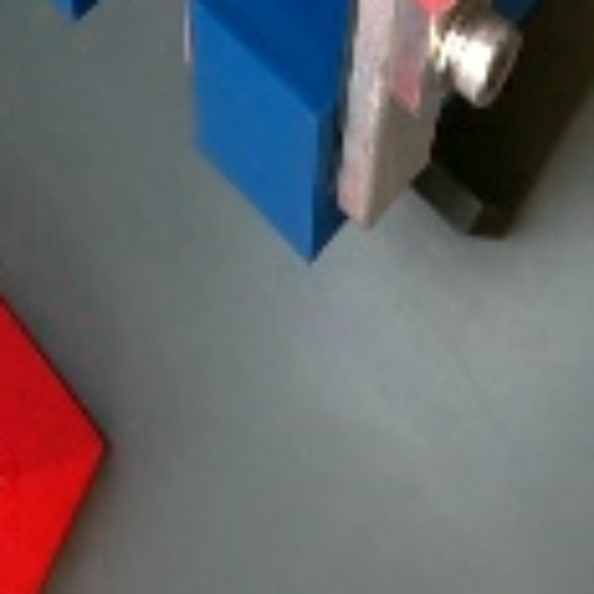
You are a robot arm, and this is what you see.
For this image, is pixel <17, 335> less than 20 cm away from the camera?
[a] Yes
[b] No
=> [b] No
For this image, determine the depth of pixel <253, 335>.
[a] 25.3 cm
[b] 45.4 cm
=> [a] 25.3 cm
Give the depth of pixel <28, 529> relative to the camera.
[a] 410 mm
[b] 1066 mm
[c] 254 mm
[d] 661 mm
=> [c] 254 mm
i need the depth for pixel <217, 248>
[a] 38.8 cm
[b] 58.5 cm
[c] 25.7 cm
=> [c] 25.7 cm
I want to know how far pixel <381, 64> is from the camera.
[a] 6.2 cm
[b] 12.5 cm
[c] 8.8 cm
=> [b] 12.5 cm
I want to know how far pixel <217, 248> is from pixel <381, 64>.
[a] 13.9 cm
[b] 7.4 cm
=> [a] 13.9 cm
